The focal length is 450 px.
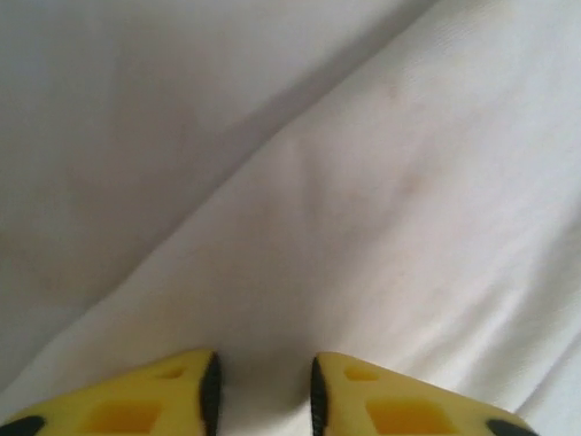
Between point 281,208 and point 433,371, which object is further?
point 433,371

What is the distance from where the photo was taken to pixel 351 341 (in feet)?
0.359

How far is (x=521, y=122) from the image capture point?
0.362 feet

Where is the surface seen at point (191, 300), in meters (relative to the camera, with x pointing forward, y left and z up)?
(0.090, 0.020, -0.016)

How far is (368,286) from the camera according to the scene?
10.6cm

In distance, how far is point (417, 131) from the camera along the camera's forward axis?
0.100m

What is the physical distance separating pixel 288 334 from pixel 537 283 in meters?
0.075

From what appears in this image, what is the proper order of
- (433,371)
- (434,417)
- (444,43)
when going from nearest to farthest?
(434,417) → (444,43) → (433,371)

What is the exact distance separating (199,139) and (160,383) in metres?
0.043

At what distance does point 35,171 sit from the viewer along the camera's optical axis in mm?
72

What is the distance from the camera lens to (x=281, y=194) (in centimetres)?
9.1

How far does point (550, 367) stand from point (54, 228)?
0.145 meters

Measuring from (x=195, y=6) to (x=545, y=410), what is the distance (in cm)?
15.6

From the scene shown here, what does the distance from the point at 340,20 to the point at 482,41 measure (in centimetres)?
3.5

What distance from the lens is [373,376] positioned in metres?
0.082

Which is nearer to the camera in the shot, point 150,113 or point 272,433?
point 150,113

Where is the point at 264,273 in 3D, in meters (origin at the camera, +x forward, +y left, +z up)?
(0.095, 0.005, -0.012)

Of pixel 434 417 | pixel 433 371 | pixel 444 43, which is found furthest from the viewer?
pixel 433 371

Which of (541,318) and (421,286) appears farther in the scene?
(541,318)

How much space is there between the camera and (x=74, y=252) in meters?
0.078

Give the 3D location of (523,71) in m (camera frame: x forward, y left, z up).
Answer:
(0.106, -0.054, 0.034)

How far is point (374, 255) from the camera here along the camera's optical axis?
105 mm

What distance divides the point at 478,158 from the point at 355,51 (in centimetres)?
4.2
